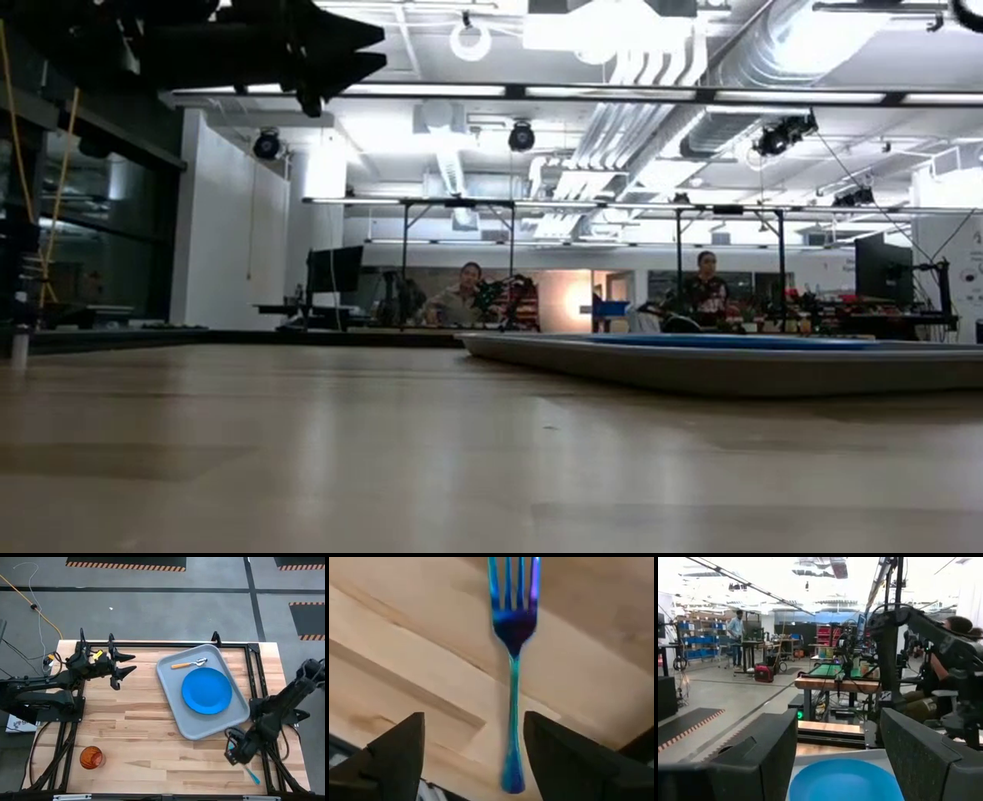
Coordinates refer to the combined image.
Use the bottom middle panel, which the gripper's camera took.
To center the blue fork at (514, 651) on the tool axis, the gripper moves 28 mm right and 11 mm up.
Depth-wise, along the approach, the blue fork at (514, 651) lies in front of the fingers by 66 mm.
